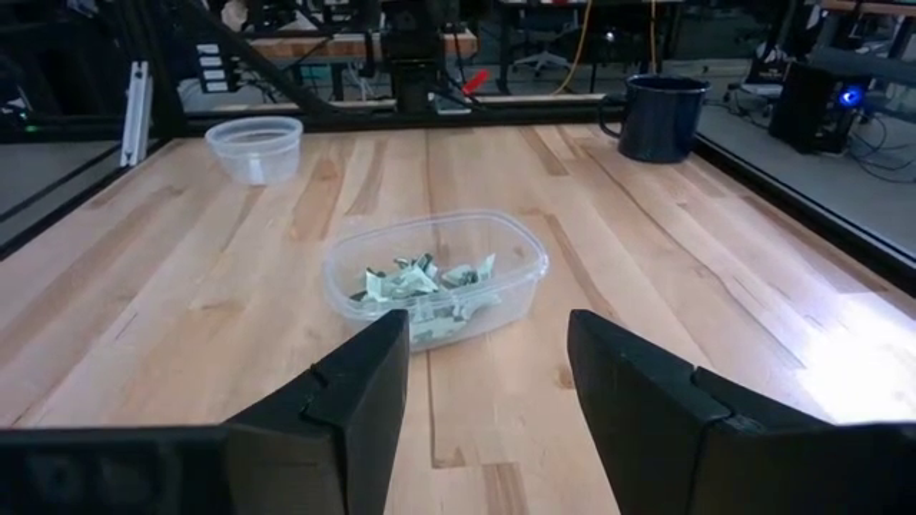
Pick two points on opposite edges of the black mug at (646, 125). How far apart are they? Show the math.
Physical size ≈ 11.2 cm
Opposite edges: (639, 161), (658, 75)
Size in the image = √((658 - 639)² + (161 - 75)²) = 88 px
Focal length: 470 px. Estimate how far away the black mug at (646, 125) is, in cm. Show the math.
Distance from the camera = focal length × physical size / size in the image = 470 × 11.2 / 88 = 59.8 cm
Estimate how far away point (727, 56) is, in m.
4.073
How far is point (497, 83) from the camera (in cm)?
350.4
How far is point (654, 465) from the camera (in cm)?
7.2
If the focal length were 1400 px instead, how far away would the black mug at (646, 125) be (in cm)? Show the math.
Distance from the camera = focal length × physical size / size in the image = 1400 × 11.2 / 88 = 178.2 cm
